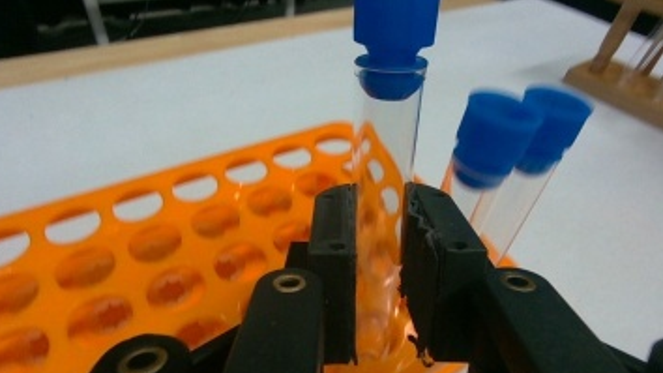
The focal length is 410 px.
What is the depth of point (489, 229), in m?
0.123
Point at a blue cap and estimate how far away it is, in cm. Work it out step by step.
Location: (502, 120)
Edge pixels: (460, 126), (519, 155)
Size in pixels = sqrt((519 - 460)^2 + (155 - 126)^2) = 66 px
Physical size ≈ 1.4 cm
Depth = focal length * physical size / size in pixels = 410 * 1.4 / 66 = 8.7 cm
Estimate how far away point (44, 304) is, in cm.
12.3
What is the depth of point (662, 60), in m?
0.440
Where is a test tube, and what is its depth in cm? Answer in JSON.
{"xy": [397, 6], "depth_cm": 6.0}
